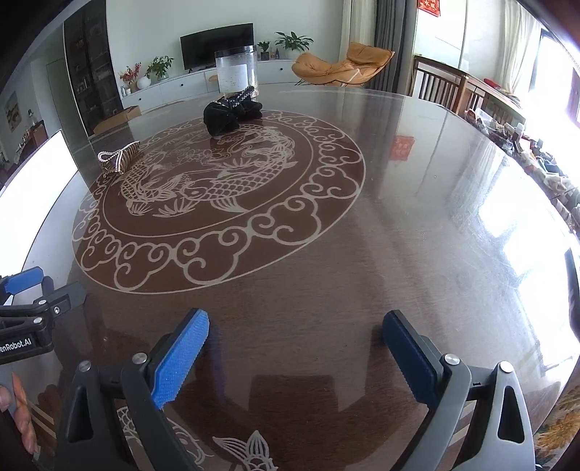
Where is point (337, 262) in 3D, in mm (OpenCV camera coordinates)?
(27, 10, 139)

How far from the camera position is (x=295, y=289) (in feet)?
0.42

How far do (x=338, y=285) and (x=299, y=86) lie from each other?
529 millimetres

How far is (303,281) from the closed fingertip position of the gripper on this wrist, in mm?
17

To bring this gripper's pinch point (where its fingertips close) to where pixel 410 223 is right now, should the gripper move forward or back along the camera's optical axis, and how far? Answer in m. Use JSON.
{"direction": "forward", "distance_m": 0.031}

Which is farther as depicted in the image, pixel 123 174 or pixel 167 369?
pixel 123 174

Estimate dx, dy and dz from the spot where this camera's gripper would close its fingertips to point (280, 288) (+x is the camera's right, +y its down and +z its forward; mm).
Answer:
(-9, -12, -1)

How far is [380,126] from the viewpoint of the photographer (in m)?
0.28

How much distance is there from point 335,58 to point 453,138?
2818mm

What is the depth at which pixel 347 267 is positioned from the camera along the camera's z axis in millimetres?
136

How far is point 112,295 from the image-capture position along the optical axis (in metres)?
0.12

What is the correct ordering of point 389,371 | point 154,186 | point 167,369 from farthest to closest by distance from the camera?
point 154,186
point 389,371
point 167,369

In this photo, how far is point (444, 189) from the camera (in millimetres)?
193

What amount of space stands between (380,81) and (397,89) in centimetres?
21.3

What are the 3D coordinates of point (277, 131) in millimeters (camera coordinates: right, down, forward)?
(-22, -150, 259)

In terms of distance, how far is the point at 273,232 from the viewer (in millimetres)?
154

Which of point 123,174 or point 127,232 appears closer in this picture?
point 127,232

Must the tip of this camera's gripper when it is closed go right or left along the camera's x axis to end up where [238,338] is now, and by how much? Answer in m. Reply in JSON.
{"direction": "left", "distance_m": 0.031}

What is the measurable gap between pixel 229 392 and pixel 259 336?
35 mm

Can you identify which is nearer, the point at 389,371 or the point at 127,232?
the point at 389,371

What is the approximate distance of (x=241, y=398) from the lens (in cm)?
9.0

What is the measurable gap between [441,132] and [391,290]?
1.240ft

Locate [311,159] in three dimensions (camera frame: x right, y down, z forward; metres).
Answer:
(0.018, -0.088, 0.213)

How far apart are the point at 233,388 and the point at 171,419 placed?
0.141 feet

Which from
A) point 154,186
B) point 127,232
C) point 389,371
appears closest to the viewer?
point 389,371

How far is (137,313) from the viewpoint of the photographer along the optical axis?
4.46 inches

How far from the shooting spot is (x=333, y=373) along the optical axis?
0.322 feet
